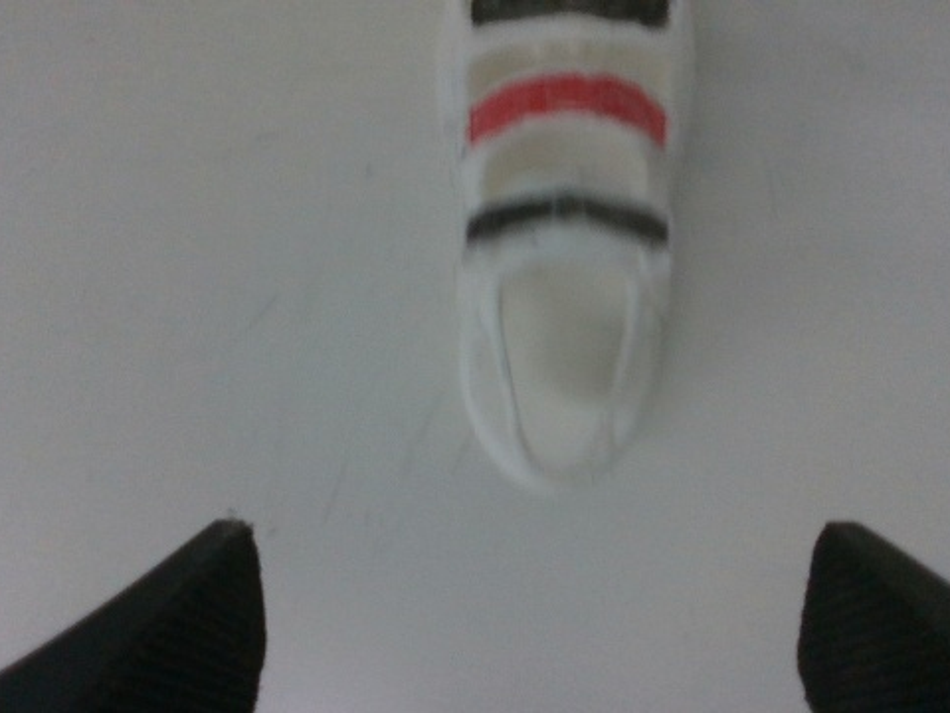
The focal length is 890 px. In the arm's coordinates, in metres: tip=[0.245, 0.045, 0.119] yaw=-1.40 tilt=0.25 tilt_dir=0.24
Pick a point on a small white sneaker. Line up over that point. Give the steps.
Small white sneaker: pixel (565, 238)
Going straight down, the gripper lands at: (512, 453)
Gap right in the picture ≈ 0.011 m
Gap up in the picture ≈ 0.050 m
Picture right, in the arm's axes = (cos(yaw), sin(yaw)) = (cos(-1.40), sin(-1.40)) = (0.170, -0.985)
Picture up, in the arm's axes = (-sin(yaw), cos(yaw)) = (0.985, 0.170)
Move = gap right · picture right + gap up · picture up = 0.011 · (0.170, -0.985) + 0.050 · (0.985, 0.170) = (0.051, -0.002) m
Goal = tip + move = (0.245, 0.045) + (0.051, -0.002) = (0.296, 0.043) m
Length of the move = √(0.051² + (-0.002)²) = 0.051 m
Lined up before moving (within 0.02 m)? 0.051 ≥ 0.02, so no
